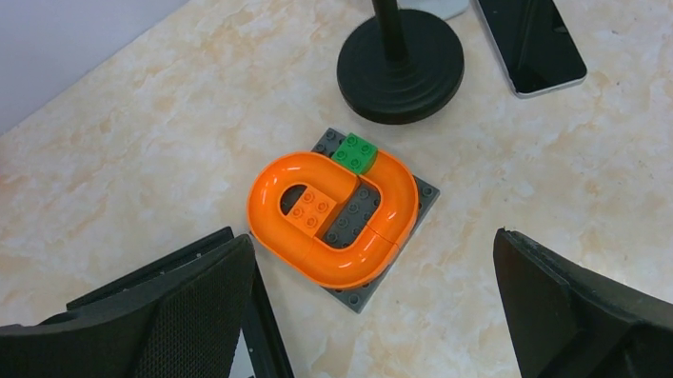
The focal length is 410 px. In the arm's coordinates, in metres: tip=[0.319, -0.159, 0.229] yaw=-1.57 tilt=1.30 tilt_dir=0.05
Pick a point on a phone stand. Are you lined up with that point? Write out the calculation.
Phone stand: pixel (401, 57)
Going straight down, the gripper lands at: (427, 315)
Error right in the image ≈ -0.005 m
Error up in the image ≈ 0.196 m
Image right, in the arm's axes = (cos(yaw), sin(yaw)) = (cos(-1.57), sin(-1.57)) = (0.001, -1.000)
Image up, in the arm's axes = (-sin(yaw), cos(yaw)) = (1.000, 0.001)
Move = error right * image right + error up * image up = -0.005 * (0.001, -1.000) + 0.196 * (1.000, 0.001) = (0.196, 0.005) m
Goal = tip + move = (0.319, -0.159) + (0.196, 0.005) = (0.515, -0.154) m
Length of the move = sqrt(0.196^2 + 0.005^2) = 0.196 m
Lined up (within 0.02 m)? 0.196 >= 0.02, so no
